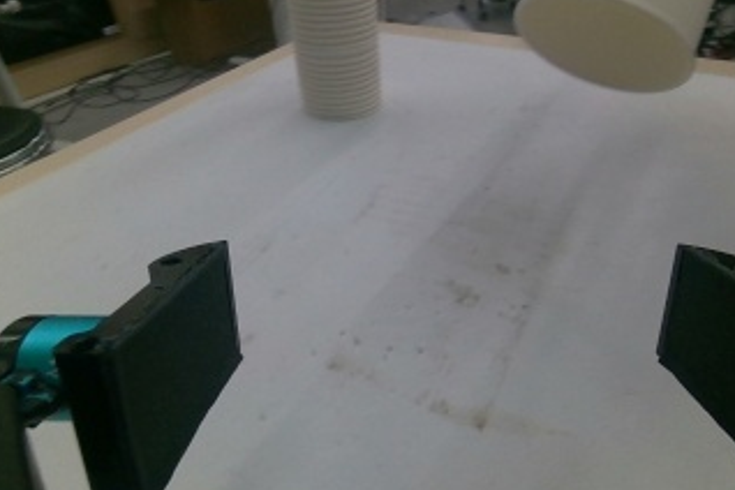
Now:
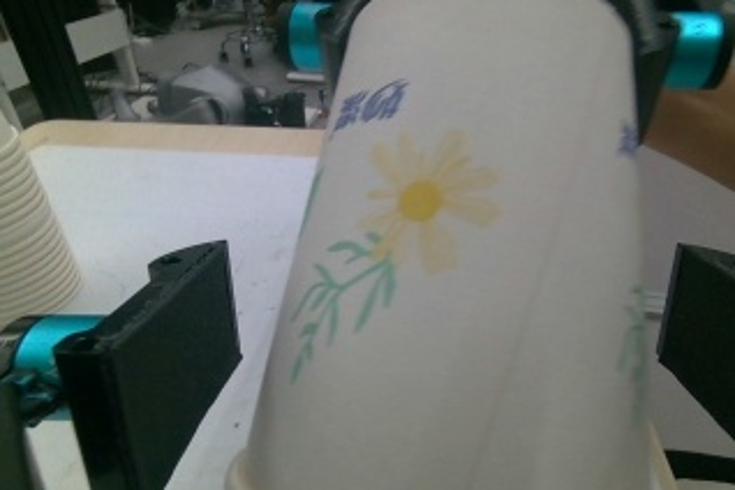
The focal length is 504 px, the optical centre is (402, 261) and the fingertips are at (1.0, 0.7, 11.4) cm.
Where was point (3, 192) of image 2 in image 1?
[357, 17]
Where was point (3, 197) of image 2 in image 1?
[357, 21]
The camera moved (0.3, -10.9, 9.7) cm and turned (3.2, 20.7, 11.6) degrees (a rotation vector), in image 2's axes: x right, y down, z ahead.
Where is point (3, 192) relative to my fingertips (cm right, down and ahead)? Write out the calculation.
Same point in image 1: (357, 17)
Lens distortion: small
Corrected for the turn = (357, 17) rotated by (-3.2, -20.7, -11.6) degrees = (110, 58)
Shift in y = 58 − 192 = -134 px
Pixels from centre = 58 − 261 = -203 px
Depth = (focal length × move down − pixels from centre × move ahead) ÷ shift = (504 × (-10.9) − (-203) × 9.7) ÷ (-134) = (-5493.6 − (-1969.1)) ÷ (-134) = -3524.5 ÷ (-134) = 26.3 cm
Right of the camera ≈ -21.1 cm
Down from the camera ≈ -3.6 cm
Offset = (right, down, depth) − fingertips = (-21.1, -3.6, 26.3) − (1.0, 0.7, 11.4) = (-22.1, -4.3, 14.9) cm
If I closed now, would that point be between the fingertips? no
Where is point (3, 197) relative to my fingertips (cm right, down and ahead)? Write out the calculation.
Same point in image 1: (357, 21)
Lens distortion: small
Corrected for the turn = (357, 21) rotated by (-3.2, -20.7, -11.6) degrees = (111, 62)
Shift in y = 62 − 197 = -135 px
Pixels from centre = 62 − 261 = -199 px
Depth = (focal length × move down − pixels from centre × move ahead) ÷ shift = (504 × (-10.9) − (-199) × 9.7) ÷ (-135) = (-5493.6 − (-1930.3)) ÷ (-135) = -3563.3 ÷ (-135) = 26.4 cm
Right of the camera ≈ -21.2 cm
Down from the camera ≈ -3.4 cm
Offset = (right, down, depth) − fingertips = (-21.2, -3.4, 26.4) − (1.0, 0.7, 11.4) = (-22.2, -4.1, 15.0) cm
If I closed now, would that point be between the fingertips? no
